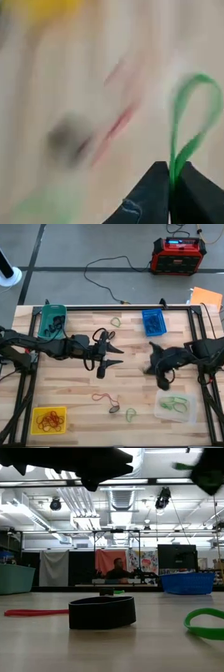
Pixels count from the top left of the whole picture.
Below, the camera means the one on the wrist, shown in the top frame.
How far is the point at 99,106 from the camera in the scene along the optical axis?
381mm

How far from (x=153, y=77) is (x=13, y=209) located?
220 millimetres

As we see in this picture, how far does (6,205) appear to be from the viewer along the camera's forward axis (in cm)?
34.1

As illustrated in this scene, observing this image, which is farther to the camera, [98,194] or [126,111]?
[126,111]

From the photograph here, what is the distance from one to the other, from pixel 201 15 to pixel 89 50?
6.41 inches

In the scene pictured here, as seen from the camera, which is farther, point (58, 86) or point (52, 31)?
point (52, 31)

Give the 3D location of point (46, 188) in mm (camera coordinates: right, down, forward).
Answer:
(-70, 84, 339)

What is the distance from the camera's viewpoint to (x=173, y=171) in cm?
9.5

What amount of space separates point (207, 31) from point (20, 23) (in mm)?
300

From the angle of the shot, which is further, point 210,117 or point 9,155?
point 9,155

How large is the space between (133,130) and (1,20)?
0.329 meters

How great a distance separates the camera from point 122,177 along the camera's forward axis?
12.60 inches

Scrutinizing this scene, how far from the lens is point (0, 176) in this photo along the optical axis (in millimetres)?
364

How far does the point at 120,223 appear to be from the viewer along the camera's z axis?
6.3cm

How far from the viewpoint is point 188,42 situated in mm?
397

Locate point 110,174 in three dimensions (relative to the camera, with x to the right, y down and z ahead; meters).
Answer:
(-0.001, 0.067, 0.326)

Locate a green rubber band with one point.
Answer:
(192, 127)

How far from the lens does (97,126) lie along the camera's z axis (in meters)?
0.365
